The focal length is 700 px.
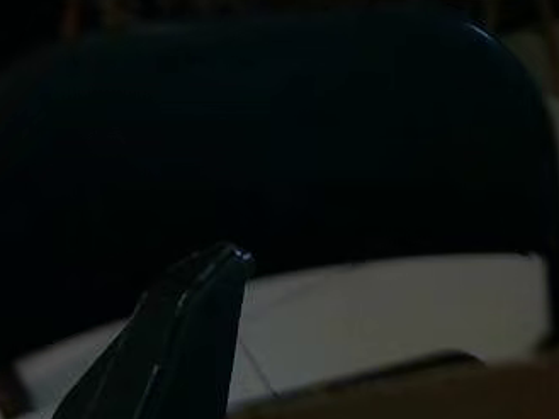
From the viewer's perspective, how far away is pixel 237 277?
0.105 metres

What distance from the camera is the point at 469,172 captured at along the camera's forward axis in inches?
18.16

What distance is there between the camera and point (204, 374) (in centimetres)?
9.1

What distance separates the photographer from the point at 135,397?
0.075 meters

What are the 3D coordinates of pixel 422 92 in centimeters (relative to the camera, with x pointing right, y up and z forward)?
(9.3, 7.6, 44.5)

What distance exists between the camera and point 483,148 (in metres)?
0.458

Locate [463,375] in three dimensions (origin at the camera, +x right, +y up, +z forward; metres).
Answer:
(0.105, -0.096, 0.399)

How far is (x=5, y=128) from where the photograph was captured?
0.406 metres

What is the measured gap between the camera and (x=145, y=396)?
7.5cm

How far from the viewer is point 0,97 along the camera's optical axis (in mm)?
406

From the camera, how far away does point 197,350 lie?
3.49 inches
